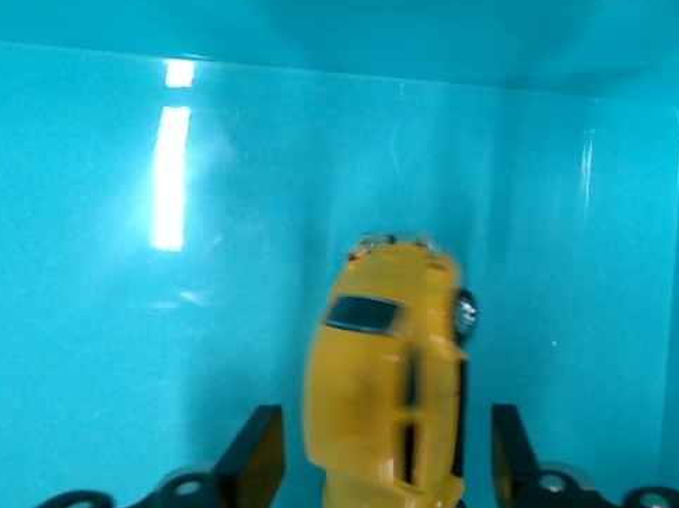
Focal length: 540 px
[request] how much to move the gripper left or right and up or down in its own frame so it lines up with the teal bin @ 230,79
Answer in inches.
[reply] left: 2.0 in and up: 4.3 in
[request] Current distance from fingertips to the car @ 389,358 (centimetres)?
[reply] 3.9 cm
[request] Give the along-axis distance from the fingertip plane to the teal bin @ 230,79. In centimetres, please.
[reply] 2.1 cm
